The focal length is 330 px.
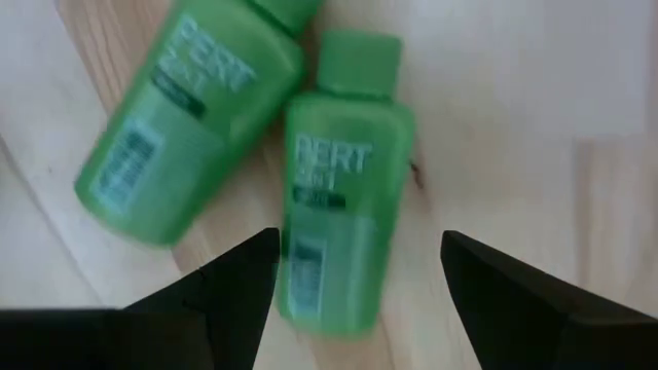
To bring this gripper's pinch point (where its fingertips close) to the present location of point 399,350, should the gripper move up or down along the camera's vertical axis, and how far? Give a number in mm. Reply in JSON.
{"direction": "down", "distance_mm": 52}

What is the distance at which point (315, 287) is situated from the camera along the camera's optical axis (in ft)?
0.328

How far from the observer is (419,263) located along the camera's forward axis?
0.128 metres

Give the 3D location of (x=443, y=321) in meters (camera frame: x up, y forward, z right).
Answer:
(-0.055, 0.136, 0.047)

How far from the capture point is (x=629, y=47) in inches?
3.90

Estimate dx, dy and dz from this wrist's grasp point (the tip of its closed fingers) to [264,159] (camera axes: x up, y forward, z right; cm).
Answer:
(2.8, 0.9, -3.3)

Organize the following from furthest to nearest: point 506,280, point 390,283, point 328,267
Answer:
point 390,283 > point 328,267 > point 506,280

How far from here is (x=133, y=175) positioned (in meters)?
0.092

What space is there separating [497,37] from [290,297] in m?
0.101

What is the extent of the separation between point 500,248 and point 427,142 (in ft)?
0.164

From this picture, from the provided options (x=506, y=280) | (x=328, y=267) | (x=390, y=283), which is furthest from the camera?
(x=390, y=283)

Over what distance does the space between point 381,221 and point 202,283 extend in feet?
0.163

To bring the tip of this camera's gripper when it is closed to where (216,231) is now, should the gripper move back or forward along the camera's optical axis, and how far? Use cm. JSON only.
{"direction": "forward", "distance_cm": 2.0}

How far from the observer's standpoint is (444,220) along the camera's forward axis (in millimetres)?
121

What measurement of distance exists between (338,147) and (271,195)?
4.4 cm

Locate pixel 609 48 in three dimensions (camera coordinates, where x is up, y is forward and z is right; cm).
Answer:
(4.1, 9.9, 8.5)

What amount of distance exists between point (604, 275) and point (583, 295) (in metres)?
0.082

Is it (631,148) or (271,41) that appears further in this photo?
(631,148)

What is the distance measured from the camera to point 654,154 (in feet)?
0.356

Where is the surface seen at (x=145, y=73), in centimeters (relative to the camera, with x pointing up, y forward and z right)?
(2.9, 8.6, -4.7)

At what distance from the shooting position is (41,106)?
11.8 centimetres

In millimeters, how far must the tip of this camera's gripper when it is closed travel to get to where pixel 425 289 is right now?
42

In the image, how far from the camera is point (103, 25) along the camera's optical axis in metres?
0.107

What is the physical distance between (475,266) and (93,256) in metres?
0.145

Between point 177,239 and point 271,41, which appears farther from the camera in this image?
point 177,239

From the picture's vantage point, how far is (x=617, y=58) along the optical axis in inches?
3.94
